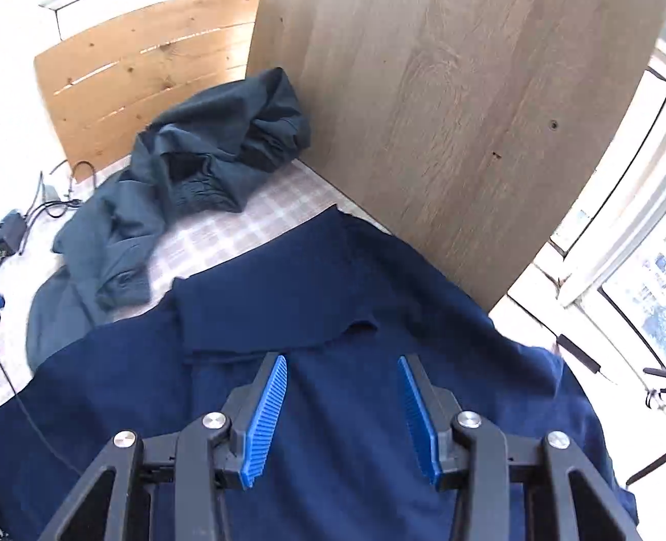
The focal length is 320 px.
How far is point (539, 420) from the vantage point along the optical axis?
0.734 feet

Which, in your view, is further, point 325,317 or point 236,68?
point 236,68

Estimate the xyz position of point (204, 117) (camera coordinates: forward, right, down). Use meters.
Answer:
(0.322, -0.154, -0.184)

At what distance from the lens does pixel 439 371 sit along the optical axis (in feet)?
0.852

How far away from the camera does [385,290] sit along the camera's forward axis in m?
0.303

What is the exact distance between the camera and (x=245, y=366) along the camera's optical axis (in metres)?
0.240

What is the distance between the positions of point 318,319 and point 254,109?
258 millimetres

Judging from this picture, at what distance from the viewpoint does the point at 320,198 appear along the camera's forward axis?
38.3 cm

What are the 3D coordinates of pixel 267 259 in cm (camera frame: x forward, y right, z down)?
(30.1, -6.4, -1.1)

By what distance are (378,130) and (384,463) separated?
344mm

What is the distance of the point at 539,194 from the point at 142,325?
1.273 ft

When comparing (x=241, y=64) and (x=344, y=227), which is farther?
(x=241, y=64)

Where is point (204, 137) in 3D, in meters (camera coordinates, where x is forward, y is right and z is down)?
(0.326, -0.152, -0.158)

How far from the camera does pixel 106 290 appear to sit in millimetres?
253

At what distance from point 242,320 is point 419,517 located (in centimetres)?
21.5

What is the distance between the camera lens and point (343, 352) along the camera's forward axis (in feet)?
0.861

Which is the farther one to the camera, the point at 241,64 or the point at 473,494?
the point at 241,64

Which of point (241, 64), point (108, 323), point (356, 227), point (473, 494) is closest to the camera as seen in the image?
point (473, 494)

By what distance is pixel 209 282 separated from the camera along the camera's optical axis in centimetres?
27.2

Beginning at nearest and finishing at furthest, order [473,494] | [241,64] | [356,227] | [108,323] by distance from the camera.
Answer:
[473,494]
[108,323]
[356,227]
[241,64]

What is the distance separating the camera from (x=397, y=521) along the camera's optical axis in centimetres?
16.7

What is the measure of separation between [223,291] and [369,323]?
5.31 inches

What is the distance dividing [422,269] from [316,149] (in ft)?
0.778
